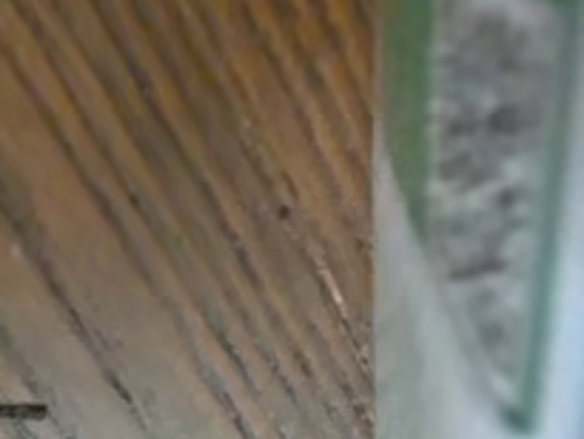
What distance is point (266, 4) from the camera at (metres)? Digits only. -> 0.073
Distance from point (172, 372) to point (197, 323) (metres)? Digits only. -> 0.006
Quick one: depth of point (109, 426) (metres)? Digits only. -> 0.087
